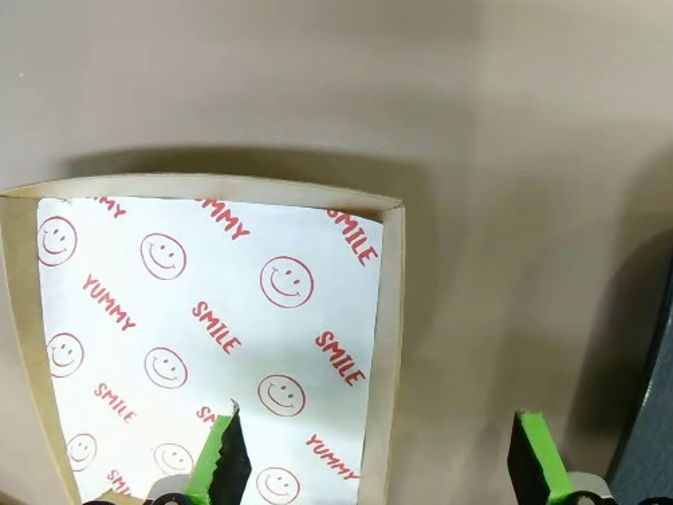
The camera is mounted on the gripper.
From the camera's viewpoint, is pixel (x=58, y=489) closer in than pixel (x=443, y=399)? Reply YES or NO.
NO
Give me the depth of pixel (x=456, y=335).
155 millimeters
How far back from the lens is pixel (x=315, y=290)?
157 millimeters
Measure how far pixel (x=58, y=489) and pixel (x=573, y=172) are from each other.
286 millimeters
